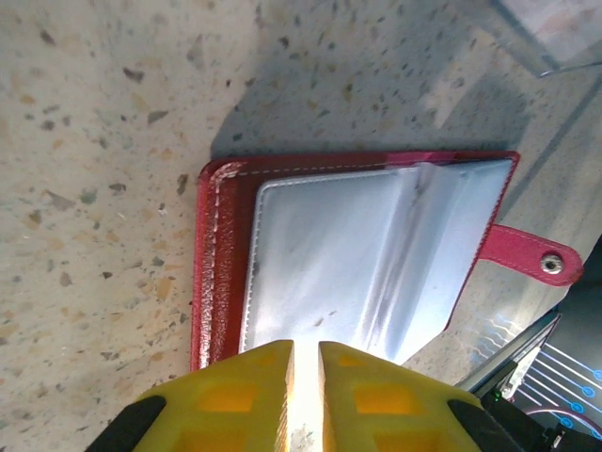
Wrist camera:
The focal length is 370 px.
Between the red card holder at <357, 255> and the point at <382, 125>, the distance is 40 millimetres.
Between the point at <187, 388> and the point at <385, 57>, the distance is 90 millimetres.
Between the point at <191, 137> and the point at <362, 103>, the distance is 48 millimetres.
Between the point at <500, 302> and the point at <558, 120>, the distance is 161 millimetres.
The point at <362, 103> is more remote from the camera than the point at <187, 388> by 31 millimetres.
